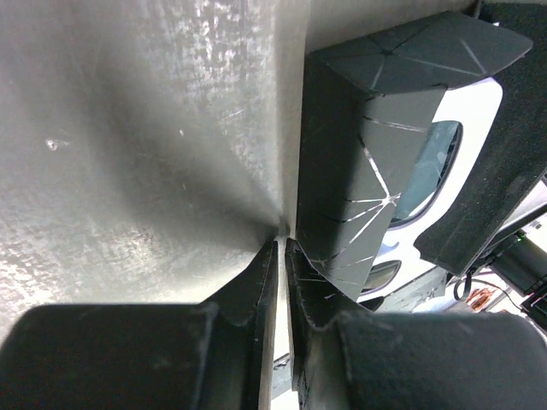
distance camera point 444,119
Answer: 8.9 centimeters
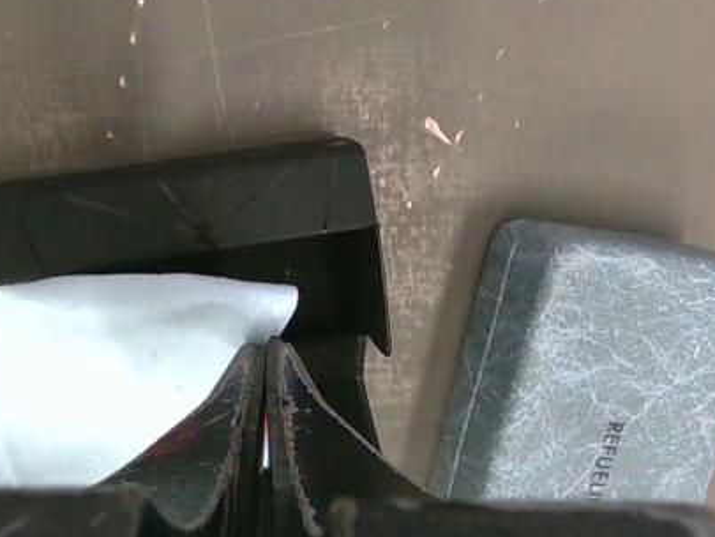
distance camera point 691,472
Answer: 19.5 centimeters
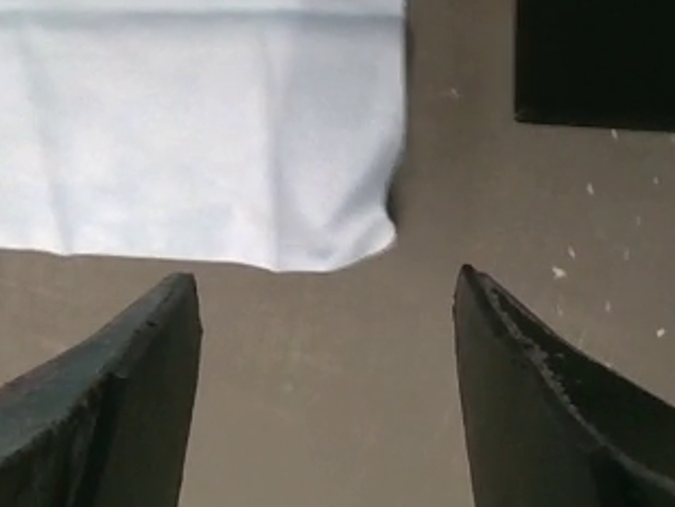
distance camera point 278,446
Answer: 23.9 centimeters
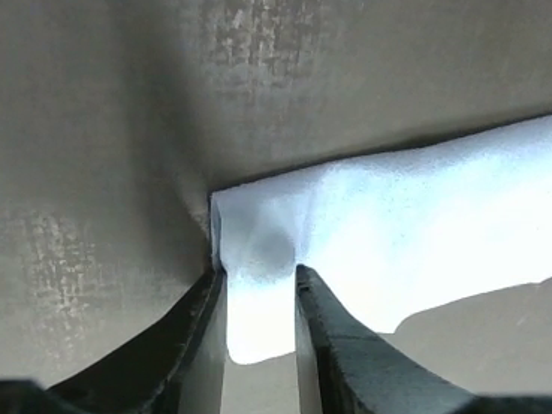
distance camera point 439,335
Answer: 21.2 centimeters
